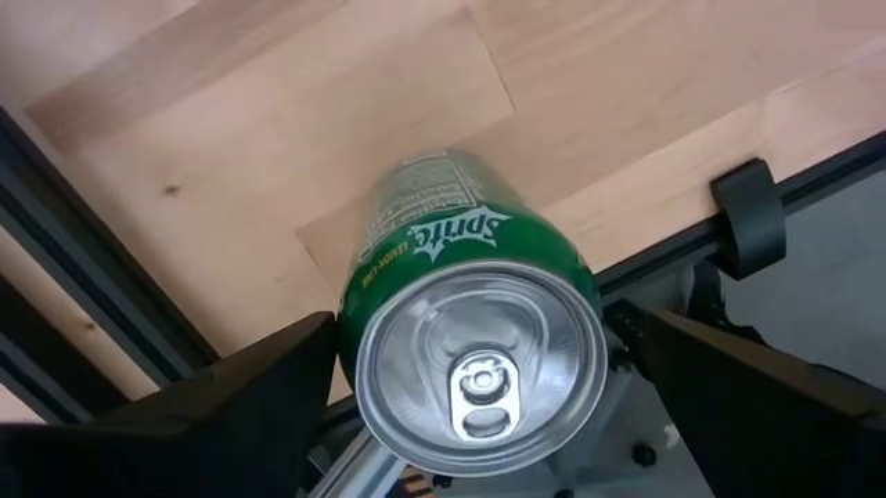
If the wrist camera were rolled a full turn about its viewing axis before the shot, which side of the green Sprite can @ x=471, y=305 would the black frame rail @ x=831, y=176 appear on, right or left? right
After a vertical cut through the gripper's center, which piece, right or left, should I keep to hold on to the black frame rail @ x=831, y=176? right
